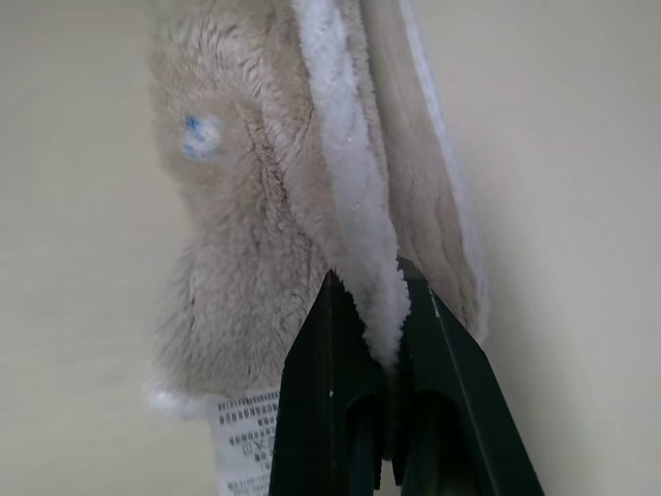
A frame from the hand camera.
[request] Say which is nearer to the lens: the spot at pixel column 567, row 360 or the spot at pixel column 73, row 378.
[reply] The spot at pixel column 73, row 378
[request] How far is the spot at pixel column 360, row 310 from where the picture was taken? Report lengths in centimeters.
[reply] Around 6.6 cm
[request] At what distance from the camera does the spot at pixel column 395, row 436 appear? Report lengths in centimeters.
[reply] Around 6.4 cm
[request] Please give distance of the spot at pixel column 257, row 425 from the spot at pixel column 567, row 360. Report lengths in centimeters.
[reply] Around 13.5 cm
[request] Distance of the spot at pixel column 556, row 357 from the lens? Report lengths in centimeters.
[reply] Around 16.4 cm
[request] What's the range from the camera to the spot at pixel column 257, row 425? Report lengths in centimeters.
[reply] Around 9.4 cm
